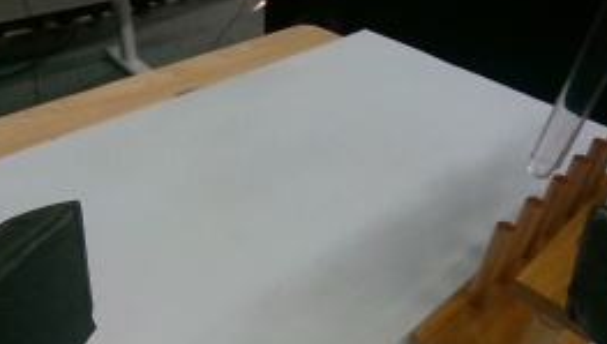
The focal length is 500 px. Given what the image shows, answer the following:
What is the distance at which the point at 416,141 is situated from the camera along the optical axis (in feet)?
1.454

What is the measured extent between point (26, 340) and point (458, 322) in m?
0.245

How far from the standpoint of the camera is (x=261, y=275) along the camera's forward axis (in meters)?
0.305

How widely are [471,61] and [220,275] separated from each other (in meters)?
0.963

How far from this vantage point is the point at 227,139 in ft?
1.384

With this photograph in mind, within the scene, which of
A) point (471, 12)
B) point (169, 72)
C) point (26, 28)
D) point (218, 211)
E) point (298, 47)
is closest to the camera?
point (218, 211)

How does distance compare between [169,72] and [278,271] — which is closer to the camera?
[278,271]

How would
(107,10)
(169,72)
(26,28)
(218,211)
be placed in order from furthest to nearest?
(107,10) > (26,28) > (169,72) > (218,211)

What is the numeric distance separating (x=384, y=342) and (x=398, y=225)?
101mm

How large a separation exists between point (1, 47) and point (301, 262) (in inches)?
81.22

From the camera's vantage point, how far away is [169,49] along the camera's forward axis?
80.22 inches

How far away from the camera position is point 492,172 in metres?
0.416

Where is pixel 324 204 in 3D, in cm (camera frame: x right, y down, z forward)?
(1.5, 2.4, 36.4)

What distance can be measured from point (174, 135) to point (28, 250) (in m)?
0.364

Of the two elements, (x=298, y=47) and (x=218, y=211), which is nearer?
(x=218, y=211)

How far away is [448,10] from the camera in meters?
1.125

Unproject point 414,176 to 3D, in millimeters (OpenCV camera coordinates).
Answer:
(87, 4, 401)

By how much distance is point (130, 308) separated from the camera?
276 millimetres

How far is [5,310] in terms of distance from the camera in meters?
0.062

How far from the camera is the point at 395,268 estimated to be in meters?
0.319

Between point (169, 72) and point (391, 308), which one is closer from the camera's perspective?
point (391, 308)

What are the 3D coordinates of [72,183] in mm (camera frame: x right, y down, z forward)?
(-169, 9, 359)

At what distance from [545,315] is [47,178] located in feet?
1.090
